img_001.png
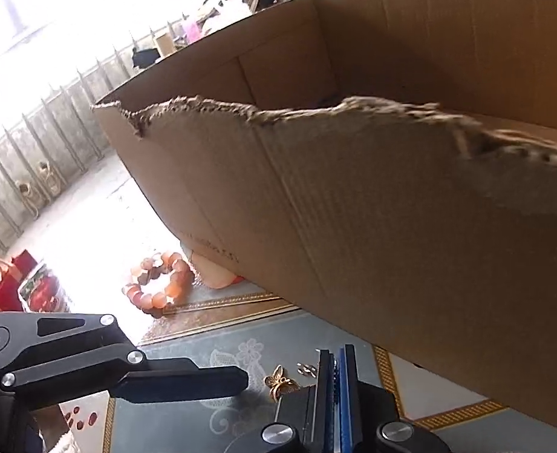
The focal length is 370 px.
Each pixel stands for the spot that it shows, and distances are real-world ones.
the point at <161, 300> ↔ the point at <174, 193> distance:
7.0 cm
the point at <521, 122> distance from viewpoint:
22.9 cm
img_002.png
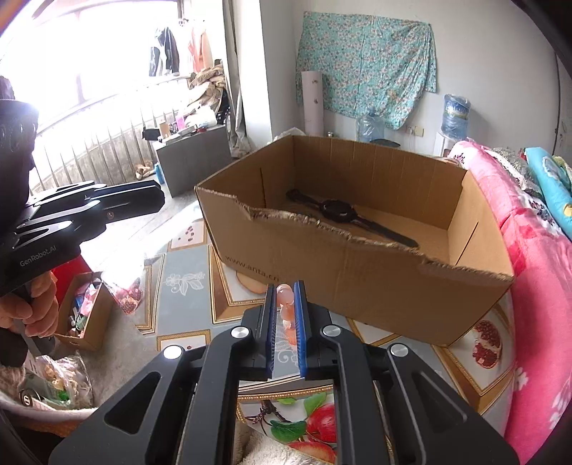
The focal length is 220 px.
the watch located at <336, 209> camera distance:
31.7 cm
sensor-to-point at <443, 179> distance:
25.1 cm
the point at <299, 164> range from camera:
35.6 cm
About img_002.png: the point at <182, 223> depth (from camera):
33.5 cm
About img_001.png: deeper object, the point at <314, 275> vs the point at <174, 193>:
the point at <174, 193>
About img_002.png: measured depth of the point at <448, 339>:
14.7 cm
